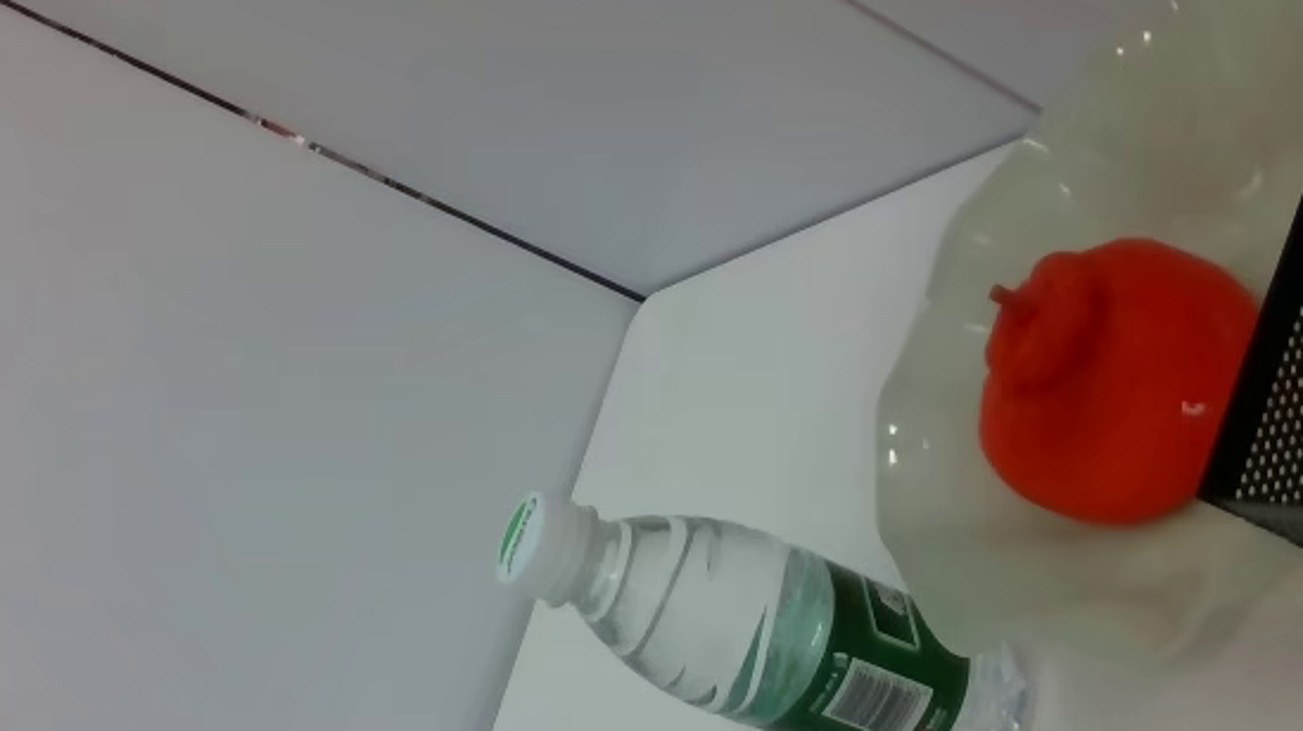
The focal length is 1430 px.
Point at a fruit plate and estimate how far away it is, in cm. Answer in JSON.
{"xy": [929, 428], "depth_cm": 49.5}
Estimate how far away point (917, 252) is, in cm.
64.5
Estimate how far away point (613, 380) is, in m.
0.944
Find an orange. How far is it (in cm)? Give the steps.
Position in the image: (1116, 385)
Edge pixels: (1056, 511), (1146, 239)
Span in the image = sqrt((1146 - 1056)^2 + (511 - 239)^2) = 287 px
Real span: about 8.5 cm
Distance from the camera = focal length * real span / span in the image = 1430 * 8.5 / 287 = 42.4 cm
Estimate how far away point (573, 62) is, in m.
0.671
